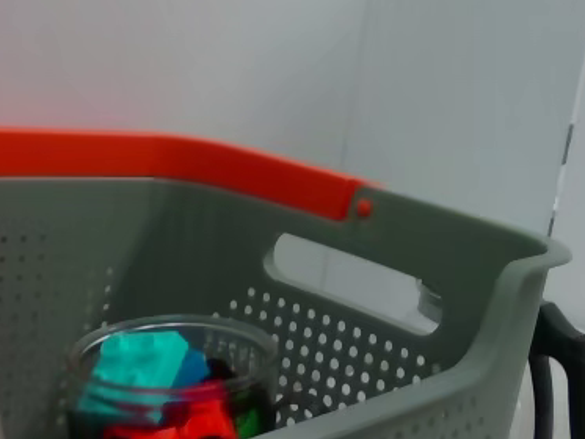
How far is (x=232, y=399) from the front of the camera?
33.6 centimetres

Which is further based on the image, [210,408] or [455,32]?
[455,32]

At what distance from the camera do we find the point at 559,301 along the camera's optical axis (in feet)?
3.248

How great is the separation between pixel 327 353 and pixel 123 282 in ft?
0.397

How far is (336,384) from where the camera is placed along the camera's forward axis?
0.487 m

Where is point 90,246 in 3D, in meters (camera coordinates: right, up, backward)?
(-0.106, -0.014, -0.511)

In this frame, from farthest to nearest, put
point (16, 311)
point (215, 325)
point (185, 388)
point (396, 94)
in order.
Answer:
point (396, 94) → point (16, 311) → point (215, 325) → point (185, 388)

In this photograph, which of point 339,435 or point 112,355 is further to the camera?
point 112,355

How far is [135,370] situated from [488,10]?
546 mm

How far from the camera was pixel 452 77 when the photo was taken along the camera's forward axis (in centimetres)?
76.9

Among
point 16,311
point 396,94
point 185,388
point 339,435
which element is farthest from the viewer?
point 396,94

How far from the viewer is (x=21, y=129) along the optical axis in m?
0.475

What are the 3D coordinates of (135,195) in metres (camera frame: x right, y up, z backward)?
(-0.085, 0.013, -0.523)

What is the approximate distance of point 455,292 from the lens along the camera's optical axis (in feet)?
1.442

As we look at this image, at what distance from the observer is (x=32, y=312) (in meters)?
0.496

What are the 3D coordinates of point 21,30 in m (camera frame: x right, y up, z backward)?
(-0.132, 0.092, -0.474)

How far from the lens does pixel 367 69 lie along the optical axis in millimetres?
684

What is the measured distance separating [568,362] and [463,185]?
292 mm

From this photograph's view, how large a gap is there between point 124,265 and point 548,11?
50.9 centimetres

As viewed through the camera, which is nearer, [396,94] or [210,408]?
[210,408]

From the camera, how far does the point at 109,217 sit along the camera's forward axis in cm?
51.5

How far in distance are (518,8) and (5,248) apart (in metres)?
0.516

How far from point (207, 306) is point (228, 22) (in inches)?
6.73
